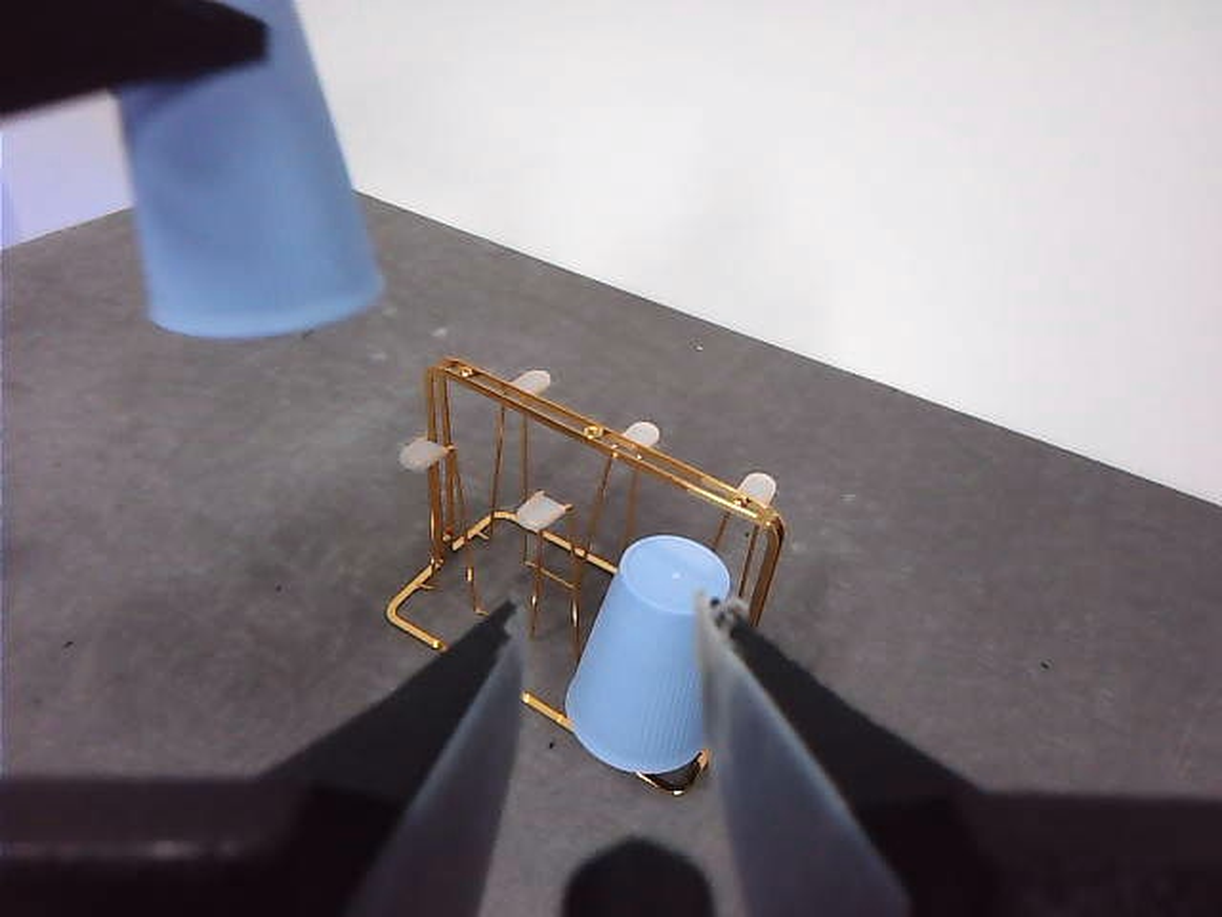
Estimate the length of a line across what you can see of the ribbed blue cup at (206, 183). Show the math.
True span ≈ 5.0 cm
Edge pixels: (135, 205), (336, 144)
Span in the image = √((336 - 135)² + (205 - 144)²) = 210 px
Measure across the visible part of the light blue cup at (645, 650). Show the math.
True span ≈ 12.4 cm
Edge pixels: (627, 768), (664, 536)
Span in the image = √((664 - 627)² + (768 - 536)²) = 235 px
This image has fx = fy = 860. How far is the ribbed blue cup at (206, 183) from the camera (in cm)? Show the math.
Depth = focal length × true span / span in the image = 860 × 5.0 / 210 = 20.5 cm
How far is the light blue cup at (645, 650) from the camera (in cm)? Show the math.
Depth = focal length × true span / span in the image = 860 × 12.4 / 235 = 45.4 cm
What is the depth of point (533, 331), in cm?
83.7
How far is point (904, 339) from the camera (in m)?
0.810
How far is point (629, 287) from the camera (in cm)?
92.4
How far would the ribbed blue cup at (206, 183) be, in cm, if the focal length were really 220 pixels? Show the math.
Depth = focal length × true span / span in the image = 220 × 5.0 / 210 = 5.2 cm
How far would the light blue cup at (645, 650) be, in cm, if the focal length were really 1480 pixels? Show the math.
Depth = focal length × true span / span in the image = 1480 × 12.4 / 235 = 78.1 cm
